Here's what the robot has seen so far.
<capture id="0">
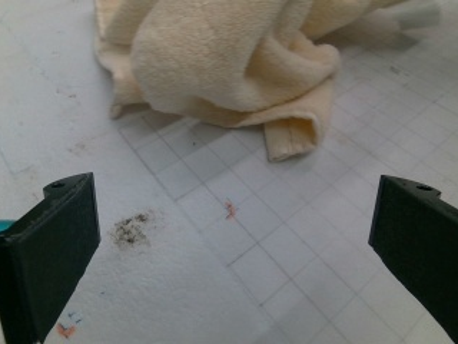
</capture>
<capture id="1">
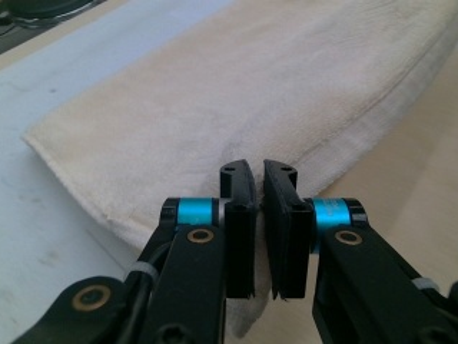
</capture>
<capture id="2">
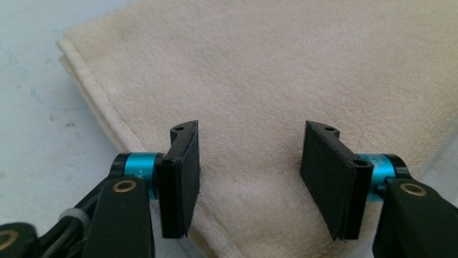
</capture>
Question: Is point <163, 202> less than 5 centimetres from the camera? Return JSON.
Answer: {"result": false}

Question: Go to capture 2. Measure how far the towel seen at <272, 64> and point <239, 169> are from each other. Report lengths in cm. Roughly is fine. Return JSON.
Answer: {"result_cm": 6}

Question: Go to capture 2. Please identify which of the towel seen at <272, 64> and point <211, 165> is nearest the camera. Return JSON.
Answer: {"result": "point <211, 165>"}

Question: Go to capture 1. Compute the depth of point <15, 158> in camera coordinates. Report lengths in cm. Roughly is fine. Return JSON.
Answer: {"result_cm": 27}

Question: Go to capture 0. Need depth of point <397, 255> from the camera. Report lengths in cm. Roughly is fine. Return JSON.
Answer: {"result_cm": 9}

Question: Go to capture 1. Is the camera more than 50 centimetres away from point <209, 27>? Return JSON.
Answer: {"result": false}

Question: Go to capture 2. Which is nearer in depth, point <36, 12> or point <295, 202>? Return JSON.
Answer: {"result": "point <295, 202>"}

